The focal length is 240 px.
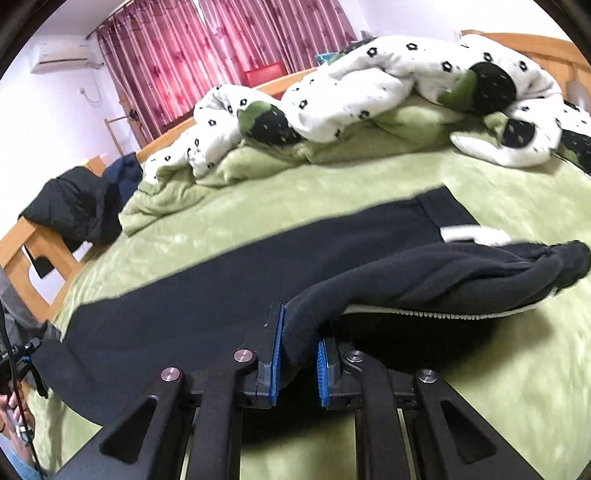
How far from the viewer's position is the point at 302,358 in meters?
0.084

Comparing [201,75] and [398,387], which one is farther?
[201,75]

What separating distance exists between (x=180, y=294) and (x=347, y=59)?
588mm

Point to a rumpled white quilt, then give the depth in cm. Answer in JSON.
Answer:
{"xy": [352, 94], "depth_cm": 41.6}

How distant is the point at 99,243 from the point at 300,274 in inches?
37.82

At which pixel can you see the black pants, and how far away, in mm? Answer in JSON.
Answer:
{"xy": [186, 295], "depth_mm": 339}

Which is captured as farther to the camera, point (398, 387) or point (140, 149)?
point (140, 149)

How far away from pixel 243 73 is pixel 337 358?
2343mm

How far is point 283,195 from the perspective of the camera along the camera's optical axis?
503 millimetres

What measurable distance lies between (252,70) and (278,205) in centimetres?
192.1

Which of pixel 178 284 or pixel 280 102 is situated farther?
pixel 280 102

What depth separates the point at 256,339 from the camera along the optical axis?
0.082m

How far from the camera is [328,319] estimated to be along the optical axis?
0.294 ft

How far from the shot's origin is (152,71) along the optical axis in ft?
5.172

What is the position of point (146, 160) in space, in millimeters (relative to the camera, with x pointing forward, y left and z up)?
(898, 686, 373)

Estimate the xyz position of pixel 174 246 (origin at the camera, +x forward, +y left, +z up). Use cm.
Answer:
(51.7, 29.0, -1.4)

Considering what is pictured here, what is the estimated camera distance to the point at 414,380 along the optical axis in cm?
6.0

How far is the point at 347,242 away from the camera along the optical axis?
0.973 feet

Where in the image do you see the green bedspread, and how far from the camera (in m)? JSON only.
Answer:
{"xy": [332, 196], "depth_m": 0.435}

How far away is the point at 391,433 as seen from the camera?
40mm
